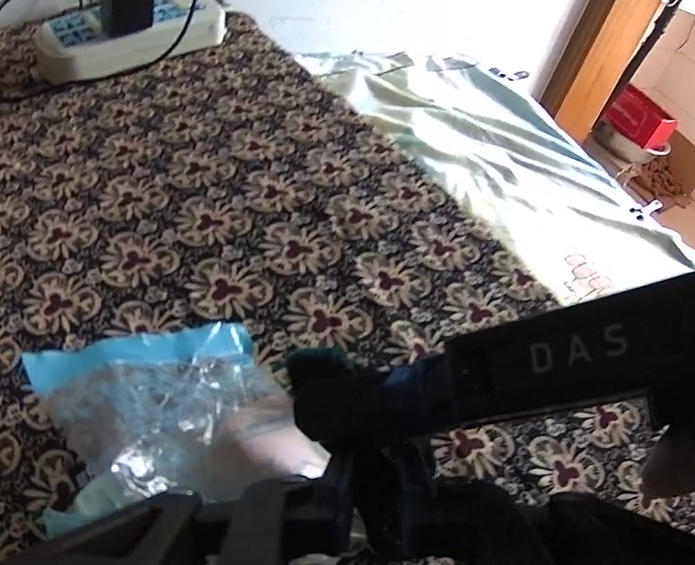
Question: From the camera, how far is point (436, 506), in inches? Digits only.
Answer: 3.6

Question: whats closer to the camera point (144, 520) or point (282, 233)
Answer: point (144, 520)

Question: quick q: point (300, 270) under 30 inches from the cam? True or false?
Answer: true

